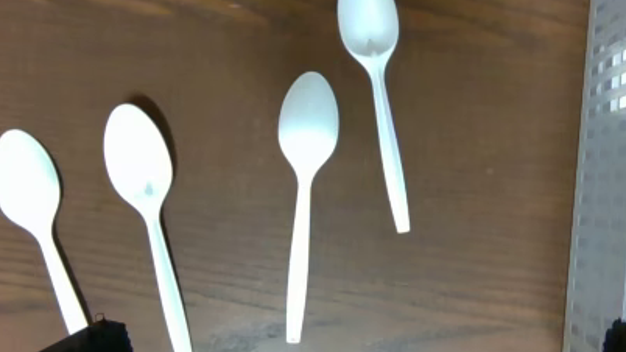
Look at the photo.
How far apart, point to point, are the point at <221, 2> and the point at <302, 175>?
1: 18 centimetres
2: 12 centimetres
3: 27 centimetres
4: 8 centimetres
Answer: 2
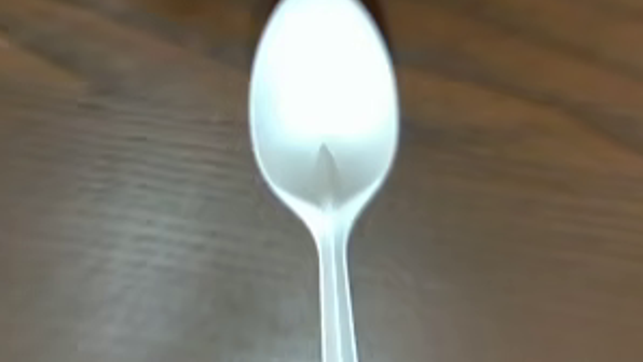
How far apart, point to point, are the point at <180, 80> and the point at <98, 225>?
1: 5 centimetres
2: 2 centimetres
Answer: 1
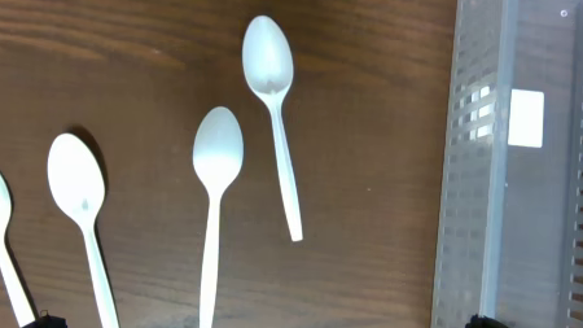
How far apart, point to point, are the point at <543, 249> and the point at <14, 117>?
1: 21 centimetres
2: 42 centimetres
Answer: 2
